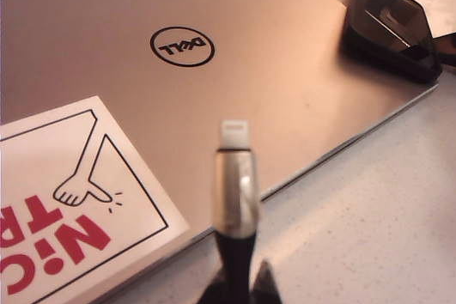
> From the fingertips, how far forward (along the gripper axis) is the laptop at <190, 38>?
18.8 cm.
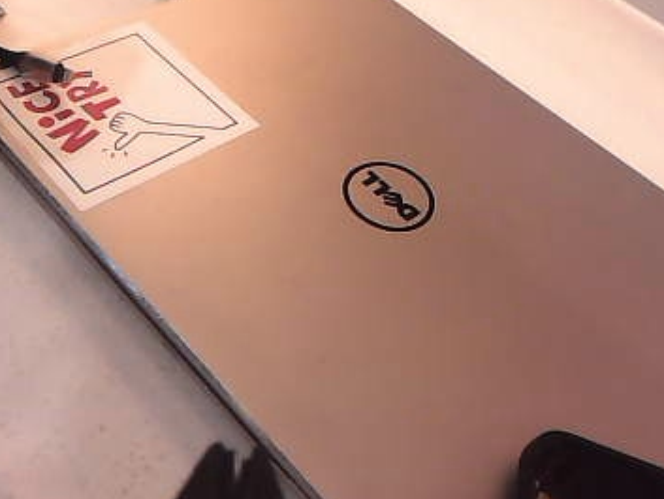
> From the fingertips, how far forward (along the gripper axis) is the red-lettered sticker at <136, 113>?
26.3 cm.
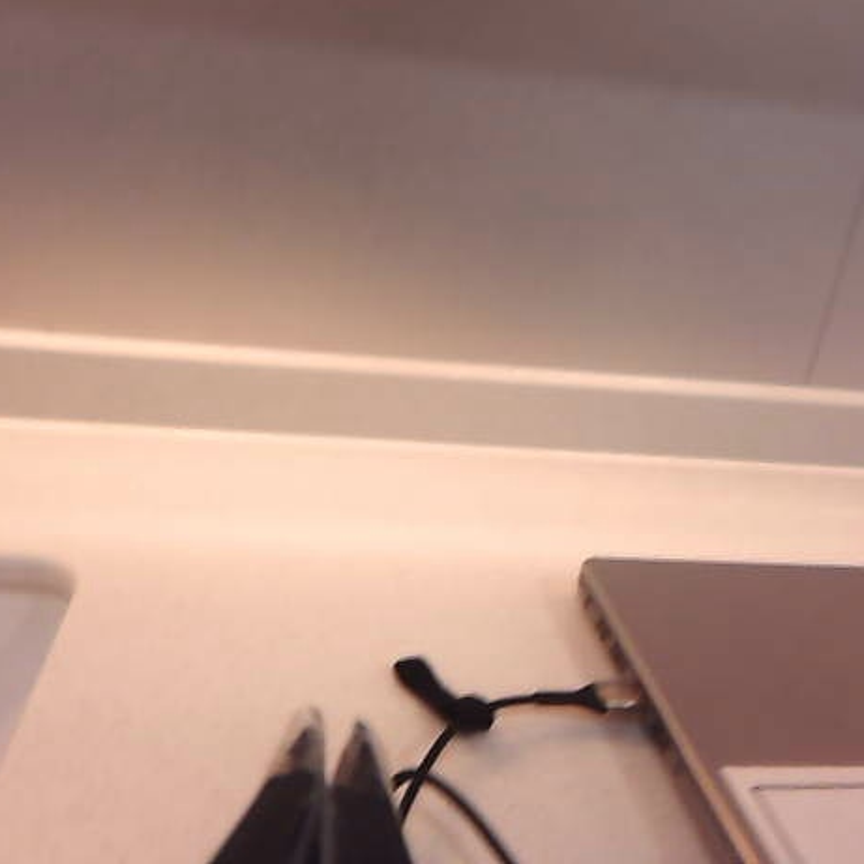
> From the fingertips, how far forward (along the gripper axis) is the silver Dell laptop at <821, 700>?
16.7 cm.
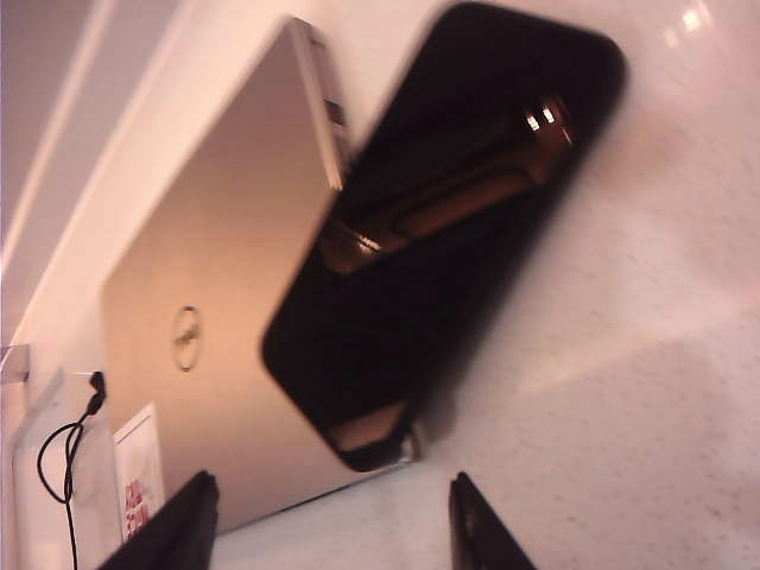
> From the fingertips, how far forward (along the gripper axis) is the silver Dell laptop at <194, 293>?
21.2 cm.
